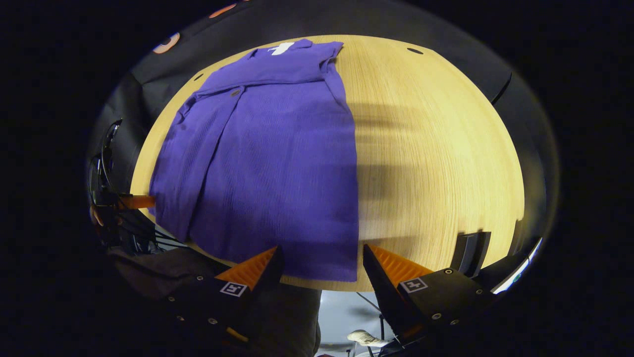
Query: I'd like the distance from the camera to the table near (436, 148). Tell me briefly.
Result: Depth: 0.153 m.
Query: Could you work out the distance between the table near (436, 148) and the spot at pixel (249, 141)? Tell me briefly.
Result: About 0.233 m apart.
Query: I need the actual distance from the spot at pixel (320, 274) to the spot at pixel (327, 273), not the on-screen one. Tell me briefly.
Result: Around 0.007 m, point to point.
